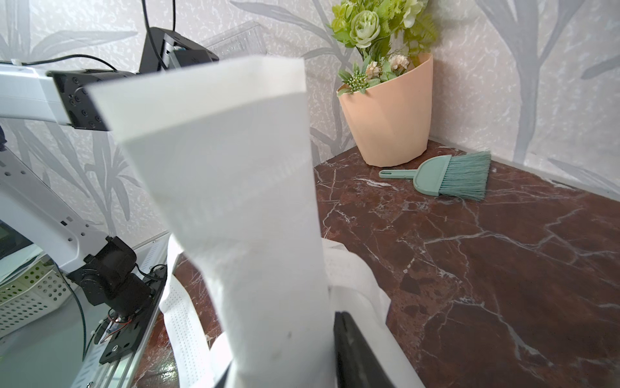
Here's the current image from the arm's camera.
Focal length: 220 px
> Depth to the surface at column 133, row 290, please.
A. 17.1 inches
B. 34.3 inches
A
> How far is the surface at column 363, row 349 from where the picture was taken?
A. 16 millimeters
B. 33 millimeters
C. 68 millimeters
C
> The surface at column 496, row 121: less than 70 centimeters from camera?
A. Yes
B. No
A
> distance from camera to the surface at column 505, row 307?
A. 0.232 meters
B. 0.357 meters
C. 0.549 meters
A
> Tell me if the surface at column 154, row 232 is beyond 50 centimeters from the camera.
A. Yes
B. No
A
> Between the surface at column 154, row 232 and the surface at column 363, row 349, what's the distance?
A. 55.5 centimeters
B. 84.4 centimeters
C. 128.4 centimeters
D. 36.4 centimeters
B
